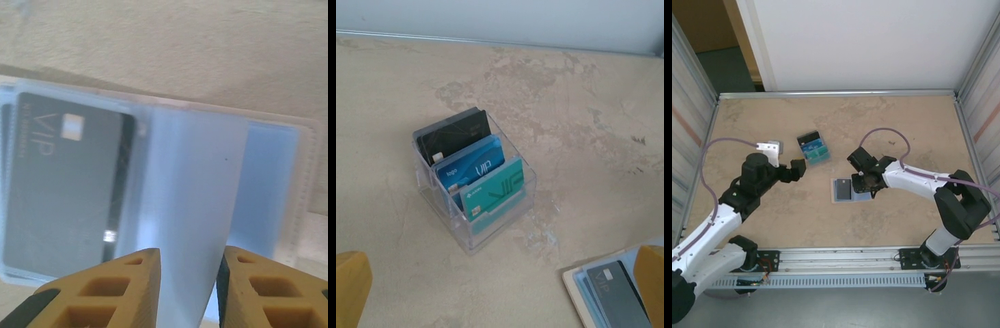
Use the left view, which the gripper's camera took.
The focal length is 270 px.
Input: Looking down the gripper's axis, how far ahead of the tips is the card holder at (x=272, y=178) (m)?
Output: About 0.036 m, forward only.
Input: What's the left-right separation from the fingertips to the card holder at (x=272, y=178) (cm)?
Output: 3.6 cm to the right.
